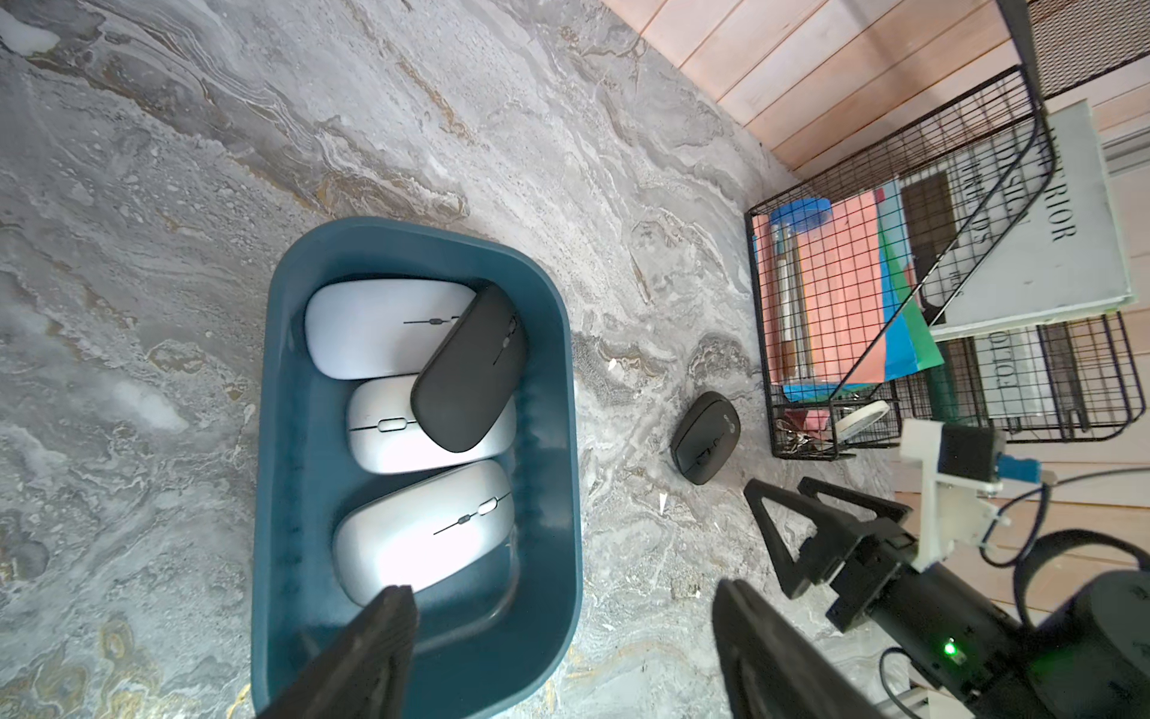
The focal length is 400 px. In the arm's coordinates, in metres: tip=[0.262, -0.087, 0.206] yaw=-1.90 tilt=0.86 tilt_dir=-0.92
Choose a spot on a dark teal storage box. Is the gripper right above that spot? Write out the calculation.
Dark teal storage box: pixel (501, 612)
Spot straight below the gripper: (404, 514)
Offset right in the picture ≈ 0.074 m
Offset up in the picture ≈ -0.067 m
Picture right, in the arm's axes = (cos(yaw), sin(yaw)) = (cos(-1.90), sin(-1.90)) = (-0.323, -0.946)
Picture up, in the arm's axes = (-sin(yaw), cos(yaw)) = (0.946, -0.323)
Move = offset right × picture right + offset up × picture up = 0.074 × (-0.323, -0.946) + (-0.067) × (0.946, -0.323) = (-0.087, -0.048) m
Target = tip + move = (0.262, -0.087) + (-0.087, -0.048) = (0.175, -0.135) m
Length of the move = √((-0.087)² + (-0.048)²) = 0.099 m
Lined up (within 0.02 m)? 0.099 ≥ 0.02, so no
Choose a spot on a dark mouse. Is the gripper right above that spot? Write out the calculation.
Dark mouse: pixel (704, 440)
Spot straight below the gripper: (404, 514)
Offset right in the picture ≈ 0.270 m
Offset up in the picture ≈ 0.047 m
Picture right, in the arm's axes = (cos(yaw), sin(yaw)) = (cos(-1.90), sin(-1.90)) = (-0.323, -0.946)
Picture up, in the arm's axes = (-sin(yaw), cos(yaw)) = (0.946, -0.323)
Move = offset right × picture right + offset up × picture up = 0.270 × (-0.323, -0.946) + 0.047 × (0.946, -0.323) = (-0.043, -0.271) m
Target = tip + move = (0.262, -0.087) + (-0.043, -0.271) = (0.219, -0.358) m
Length of the move = √((-0.043)² + (-0.271)²) = 0.274 m
Lined up (within 0.02 m)? 0.274 ≥ 0.02, so no
